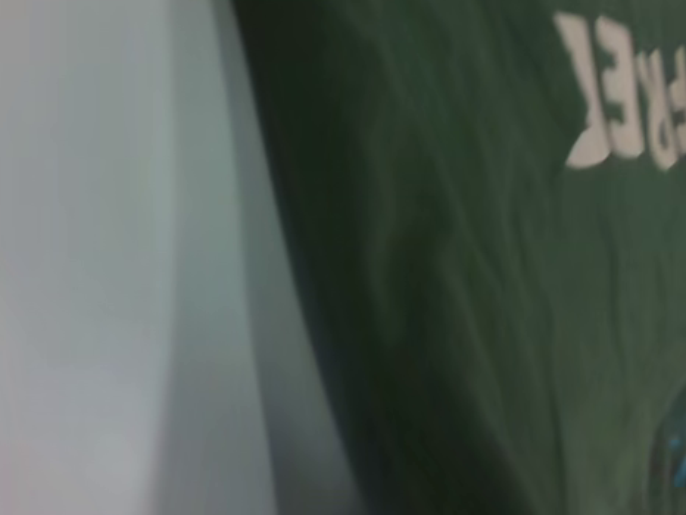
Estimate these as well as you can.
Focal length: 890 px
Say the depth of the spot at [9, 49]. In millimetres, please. Looks like 142 millimetres.
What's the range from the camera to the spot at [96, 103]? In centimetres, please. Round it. Around 15 centimetres.
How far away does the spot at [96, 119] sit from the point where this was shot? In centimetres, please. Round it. Depth: 15 centimetres.
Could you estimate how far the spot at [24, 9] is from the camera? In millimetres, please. The spot at [24, 9] sits about 144 millimetres away.
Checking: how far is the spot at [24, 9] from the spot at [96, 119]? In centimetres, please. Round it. I get 2 centimetres.
